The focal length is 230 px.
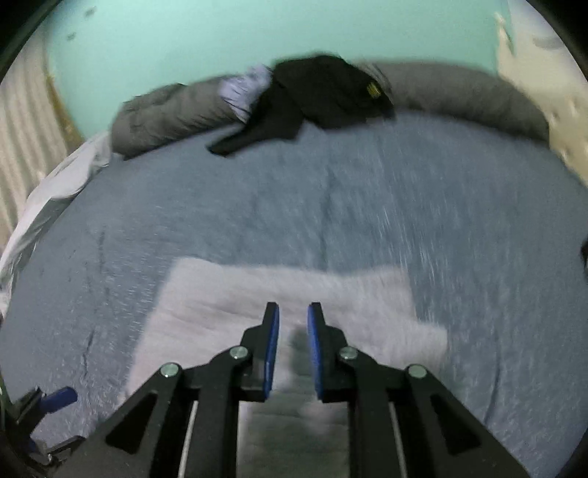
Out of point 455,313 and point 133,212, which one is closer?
point 455,313

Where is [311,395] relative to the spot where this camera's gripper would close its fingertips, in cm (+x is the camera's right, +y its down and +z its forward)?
(1.1, 5.9, 0.2)

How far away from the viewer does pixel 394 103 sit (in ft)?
1.19

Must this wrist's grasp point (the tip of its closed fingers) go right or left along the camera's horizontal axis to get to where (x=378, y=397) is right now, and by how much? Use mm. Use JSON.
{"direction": "right", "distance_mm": 24}

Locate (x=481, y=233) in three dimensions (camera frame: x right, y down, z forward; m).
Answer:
(0.206, -0.021, 0.184)

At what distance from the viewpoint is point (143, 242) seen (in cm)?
23.4

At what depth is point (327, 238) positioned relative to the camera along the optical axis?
0.21 metres

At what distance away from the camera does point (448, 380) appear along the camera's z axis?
0.12m

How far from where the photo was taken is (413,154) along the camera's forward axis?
272 millimetres

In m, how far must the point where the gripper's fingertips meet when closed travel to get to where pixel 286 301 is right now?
0.04

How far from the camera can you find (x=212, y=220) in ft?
0.78

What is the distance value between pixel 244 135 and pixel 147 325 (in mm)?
313

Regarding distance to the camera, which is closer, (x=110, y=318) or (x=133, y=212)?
(x=110, y=318)

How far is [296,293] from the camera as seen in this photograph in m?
0.18

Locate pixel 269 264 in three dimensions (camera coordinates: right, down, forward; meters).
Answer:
(-0.021, 0.010, 0.198)

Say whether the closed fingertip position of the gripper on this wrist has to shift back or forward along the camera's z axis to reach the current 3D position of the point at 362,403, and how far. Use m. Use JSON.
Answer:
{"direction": "back", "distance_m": 0.076}

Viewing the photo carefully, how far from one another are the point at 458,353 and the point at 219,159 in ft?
1.23

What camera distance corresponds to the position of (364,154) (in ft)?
0.91

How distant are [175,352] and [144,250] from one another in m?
0.14

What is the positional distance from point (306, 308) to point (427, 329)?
0.320 feet

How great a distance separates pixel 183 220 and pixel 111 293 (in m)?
0.13

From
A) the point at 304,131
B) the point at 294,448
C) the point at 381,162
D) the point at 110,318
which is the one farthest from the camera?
the point at 304,131

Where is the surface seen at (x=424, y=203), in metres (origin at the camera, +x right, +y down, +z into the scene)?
(0.145, -0.055, 0.217)

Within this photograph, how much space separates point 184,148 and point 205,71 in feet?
1.25

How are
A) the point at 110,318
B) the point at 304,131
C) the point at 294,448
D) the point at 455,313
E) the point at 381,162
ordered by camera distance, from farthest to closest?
the point at 304,131 > the point at 381,162 > the point at 110,318 > the point at 455,313 > the point at 294,448

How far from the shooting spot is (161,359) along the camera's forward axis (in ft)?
0.51

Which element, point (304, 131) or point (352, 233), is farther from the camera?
point (304, 131)
